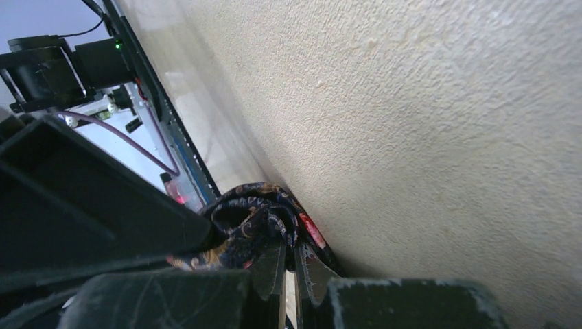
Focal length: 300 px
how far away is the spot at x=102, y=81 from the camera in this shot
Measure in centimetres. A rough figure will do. Approx. 42 cm.
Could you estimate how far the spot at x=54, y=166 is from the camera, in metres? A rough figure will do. Approx. 0.12 m.
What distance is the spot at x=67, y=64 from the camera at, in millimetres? Approx. 381 mm.
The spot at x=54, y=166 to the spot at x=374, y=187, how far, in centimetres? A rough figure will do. Approx. 13 cm.
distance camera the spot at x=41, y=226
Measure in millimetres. Approx. 112 mm.
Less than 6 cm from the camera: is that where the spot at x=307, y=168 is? No.
